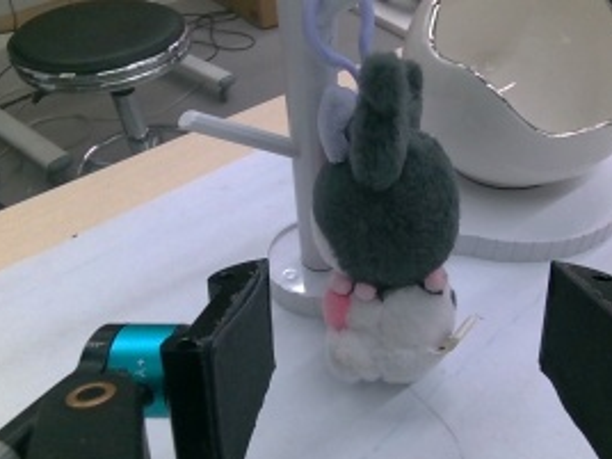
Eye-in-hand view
<question>is the plush toy too wide for a gripper opening of 30 mm? Write 1 for yes and 0 for no.</question>
<answer>1</answer>
<question>Relative to the white bowl @ (x=540, y=65), is the plush toy farther from or closer to the camera?</question>
<answer>closer</answer>
<question>From the camera's view, to reach the plush toy, which way must the white bowl @ (x=540, y=65) travel horizontally?</question>
<answer>left</answer>
<question>Does the plush toy need to move down or up in the image so that it reaches the white bowl @ (x=540, y=65)?</question>
<answer>up</answer>
